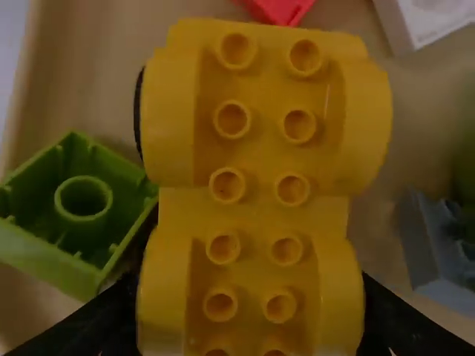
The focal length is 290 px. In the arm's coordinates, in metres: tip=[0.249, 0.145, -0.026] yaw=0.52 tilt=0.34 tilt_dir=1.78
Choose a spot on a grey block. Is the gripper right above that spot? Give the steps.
Grey block: at (434, 251)
Spot straight below the gripper: (245, 285)
Error right in the picture ≈ 0.051 m
Error up in the picture ≈ 0.015 m
Picture right, in the arm's axes = (cos(yaw), sin(yaw)) = (cos(0.52), sin(0.52)) = (0.868, 0.497)
Picture up, in the arm's axes = (-sin(yaw), cos(yaw)) = (-0.497, 0.868)
Move = error right × picture right + error up × picture up = 0.051 × (0.868, 0.497) + 0.015 × (-0.497, 0.868) = (0.037, 0.038) m
New position = tip + move = (0.249, 0.145) + (0.037, 0.038) = (0.286, 0.183) m
Distance to move = √(0.037² + 0.038²) = 0.053 m
Lined up (within 0.02 m)? 0.053 ≥ 0.02, so no
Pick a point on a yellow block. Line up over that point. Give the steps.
Yellow block: at (259, 159)
Spot straight below the gripper: (245, 285)
Error right in the picture ≈ 0.001 m
Error up in the picture ≈ 0.042 m
Picture right, in the arm's axes = (cos(yaw), sin(yaw)) = (cos(0.52), sin(0.52)) = (0.868, 0.497)
Picture up, in the arm's axes = (-sin(yaw), cos(yaw)) = (-0.497, 0.868)
Move = error right × picture right + error up × picture up = 0.001 × (0.868, 0.497) + 0.042 × (-0.497, 0.868) = (-0.020, 0.037) m
New position = tip + move = (0.249, 0.145) + (-0.020, 0.037) = (0.229, 0.182) m
Distance to move = √((-0.020)² + 0.037²) = 0.042 m
Already lined up (within 0.02 m)? 0.042 ≥ 0.02, so no
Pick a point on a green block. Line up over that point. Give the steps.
Green block: at (45, 259)
Spot straight below the gripper: (245, 285)
Error right in the picture ≈ -0.052 m
Error up in the picture ≈ 0.017 m
Picture right, in the arm's axes = (cos(yaw), sin(yaw)) = (cos(0.52), sin(0.52)) = (0.868, 0.497)
Picture up, in the arm's axes = (-sin(yaw), cos(yaw)) = (-0.497, 0.868)
Move = error right × picture right + error up × picture up = -0.052 × (0.868, 0.497) + 0.017 × (-0.497, 0.868) = (-0.054, -0.011) m
New position = tip + move = (0.249, 0.145) + (-0.054, -0.011) = (0.195, 0.134) m
Distance to move = √((-0.054)² + (-0.011)²) = 0.055 m
Already lined up (within 0.02 m)? 0.055 ≥ 0.02, so no
